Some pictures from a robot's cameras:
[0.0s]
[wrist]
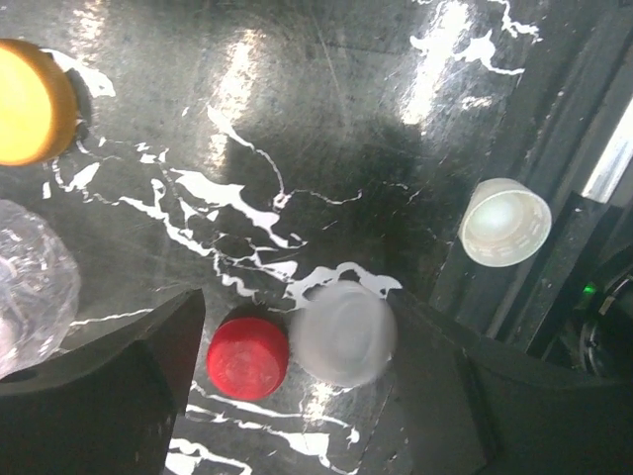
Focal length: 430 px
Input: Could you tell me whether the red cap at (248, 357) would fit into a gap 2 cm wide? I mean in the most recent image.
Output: no
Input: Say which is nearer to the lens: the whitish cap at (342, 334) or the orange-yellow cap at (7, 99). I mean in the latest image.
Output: the orange-yellow cap
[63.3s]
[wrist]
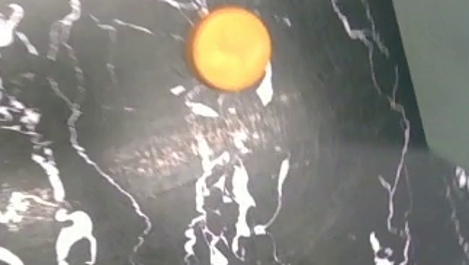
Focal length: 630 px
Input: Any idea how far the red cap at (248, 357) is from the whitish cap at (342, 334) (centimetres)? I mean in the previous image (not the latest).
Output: 4 cm
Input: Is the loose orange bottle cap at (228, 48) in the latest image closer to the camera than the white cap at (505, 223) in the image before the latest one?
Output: no
